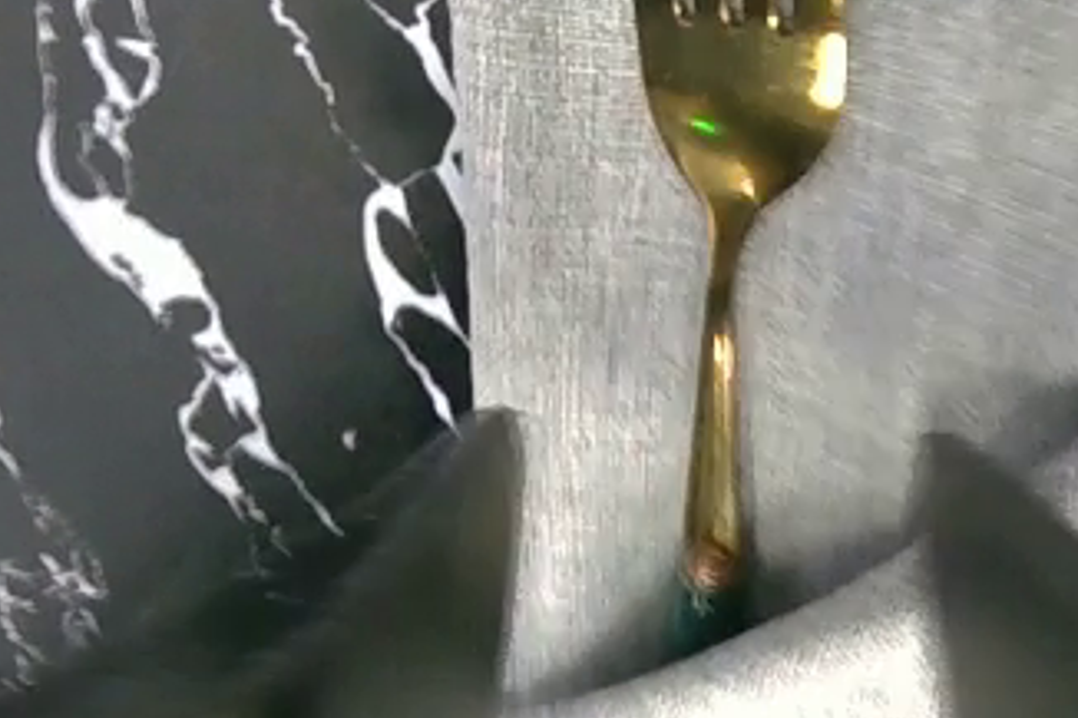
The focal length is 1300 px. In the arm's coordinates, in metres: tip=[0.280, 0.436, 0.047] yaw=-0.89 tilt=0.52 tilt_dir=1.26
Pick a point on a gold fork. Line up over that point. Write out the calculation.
Gold fork: at (748, 81)
Going straight down, the gripper lands at: (751, 397)
Error right in the picture ≈ 0.000 m
Error up in the picture ≈ 0.041 m
Picture right, in the arm's axes = (cos(yaw), sin(yaw)) = (cos(-0.89), sin(-0.89)) = (0.629, -0.777)
Picture up, in the arm's axes = (-sin(yaw), cos(yaw)) = (0.777, 0.629)
Move = error right × picture right + error up × picture up = 0.000 × (0.629, -0.777) + 0.041 × (0.777, 0.629) = (0.032, 0.026) m
New position = tip + move = (0.280, 0.436) + (0.032, 0.026) = (0.312, 0.462) m
Distance to move = √(0.032² + 0.026²) = 0.041 m
Lined up to begin with (within 0.02 m)? 0.041 ≥ 0.02, so no
